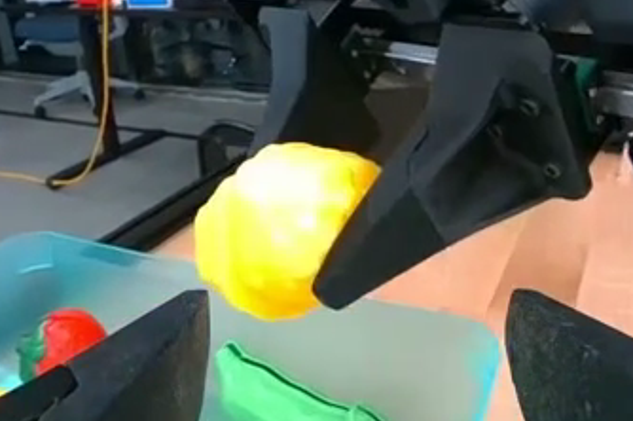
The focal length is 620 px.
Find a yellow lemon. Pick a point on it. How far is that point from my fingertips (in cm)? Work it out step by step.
Where the fingertips would meet: pixel (363, 322), depth ≈ 11.0 cm
Yellow lemon: pixel (273, 217), depth ≈ 16.2 cm
Ahead = object depth - fingertip depth = 16.2 - 11.0 = 5.2 cm
Right of the fingertips ≈ -1.9 cm
Down from the fingertips ≈ -1.8 cm
Total distance = √(ahead² + right² + down²) = √(5.2² + (-1.9)² + (-1.8)²) = 5.8 cm
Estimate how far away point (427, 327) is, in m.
0.25
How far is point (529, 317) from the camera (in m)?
0.10
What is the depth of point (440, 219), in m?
0.16
